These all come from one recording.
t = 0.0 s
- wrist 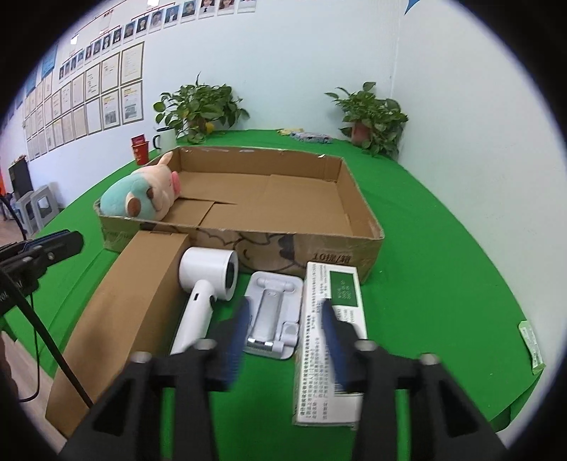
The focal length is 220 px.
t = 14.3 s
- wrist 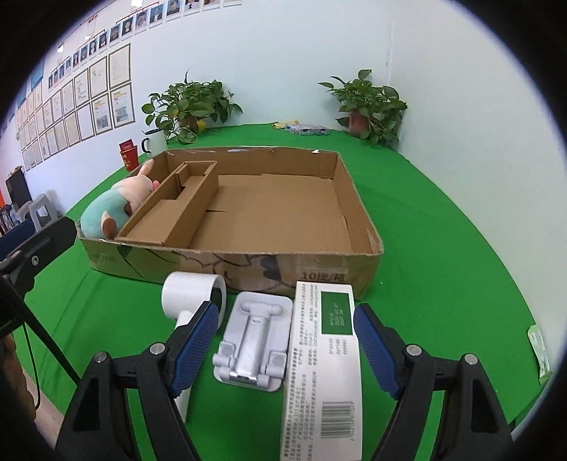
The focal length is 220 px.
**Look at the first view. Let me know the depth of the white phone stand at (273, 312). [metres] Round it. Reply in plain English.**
As far as I can tell, the white phone stand at (273, 312) is 0.22m from the camera.

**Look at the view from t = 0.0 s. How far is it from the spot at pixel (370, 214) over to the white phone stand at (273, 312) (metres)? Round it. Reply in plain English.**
As the crow flies, the spot at pixel (370, 214) to the white phone stand at (273, 312) is 0.19m.

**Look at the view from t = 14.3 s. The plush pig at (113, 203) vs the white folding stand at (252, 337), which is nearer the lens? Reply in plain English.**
Of the plush pig at (113, 203) and the white folding stand at (252, 337), the shallower in depth is the white folding stand.

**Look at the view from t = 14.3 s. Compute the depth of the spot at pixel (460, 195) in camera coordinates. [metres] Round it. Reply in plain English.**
Seen from the camera, the spot at pixel (460, 195) lies at a depth of 0.51m.

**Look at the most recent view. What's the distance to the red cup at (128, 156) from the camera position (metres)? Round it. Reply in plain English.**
The red cup at (128, 156) is at a depth of 0.58m.

